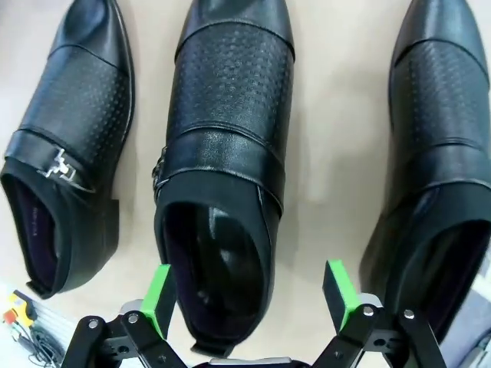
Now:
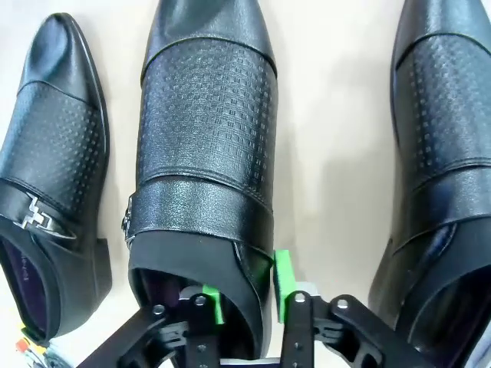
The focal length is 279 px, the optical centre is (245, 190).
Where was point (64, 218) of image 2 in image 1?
[86, 171]
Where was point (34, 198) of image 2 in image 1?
[61, 149]
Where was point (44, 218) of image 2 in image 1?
[68, 169]
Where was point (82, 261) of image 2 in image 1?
[96, 216]
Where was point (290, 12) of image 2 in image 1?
[309, 10]
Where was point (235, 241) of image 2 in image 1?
[258, 185]
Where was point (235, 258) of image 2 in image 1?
[257, 199]
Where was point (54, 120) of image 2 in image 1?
[86, 81]
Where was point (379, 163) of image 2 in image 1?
[375, 144]
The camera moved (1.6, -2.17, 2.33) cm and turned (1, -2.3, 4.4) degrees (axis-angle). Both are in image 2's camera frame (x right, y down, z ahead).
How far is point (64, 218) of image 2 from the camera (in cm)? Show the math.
In image 1: (86, 171)
Lens distortion: too large to triangulate
Depth by eye ≈ 17.0 cm
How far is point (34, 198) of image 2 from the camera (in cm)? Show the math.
In image 1: (61, 149)
Lens distortion: too large to triangulate
Depth by eye ≈ 15.3 cm
